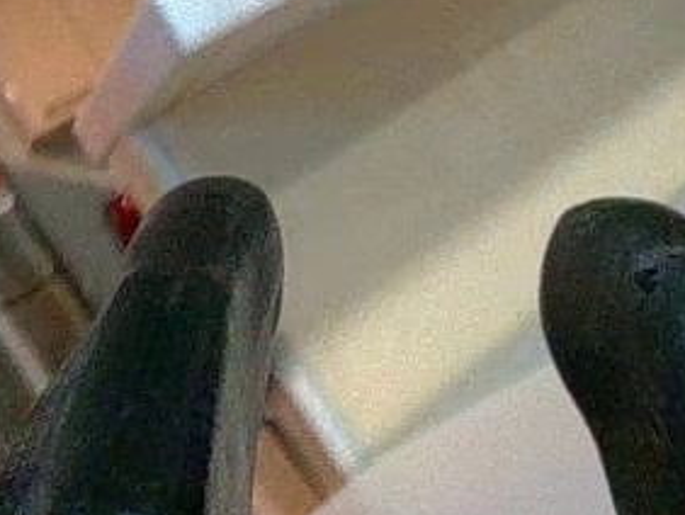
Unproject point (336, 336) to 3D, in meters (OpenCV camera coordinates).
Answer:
(-0.004, 0.049, 0.638)

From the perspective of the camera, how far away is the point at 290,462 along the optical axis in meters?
0.670

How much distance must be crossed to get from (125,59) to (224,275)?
1.605 feet

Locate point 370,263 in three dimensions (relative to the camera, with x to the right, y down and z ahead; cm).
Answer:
(1.9, 0.3, 64.6)

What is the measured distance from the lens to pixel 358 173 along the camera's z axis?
640 millimetres

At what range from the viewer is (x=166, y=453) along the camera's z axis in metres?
0.062

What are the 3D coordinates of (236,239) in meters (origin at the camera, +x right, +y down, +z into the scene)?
(-0.009, -0.002, 0.084)

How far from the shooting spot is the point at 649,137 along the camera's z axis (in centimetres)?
74.0

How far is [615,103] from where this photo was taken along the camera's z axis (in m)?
0.731

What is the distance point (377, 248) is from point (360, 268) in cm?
1.8

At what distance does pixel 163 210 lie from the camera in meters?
0.089

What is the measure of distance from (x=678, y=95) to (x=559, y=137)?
120mm

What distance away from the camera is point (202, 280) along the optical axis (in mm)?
75

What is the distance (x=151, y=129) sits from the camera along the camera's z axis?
1.988 ft

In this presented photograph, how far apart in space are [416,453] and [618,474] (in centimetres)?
50.6

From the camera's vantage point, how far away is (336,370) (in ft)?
2.090
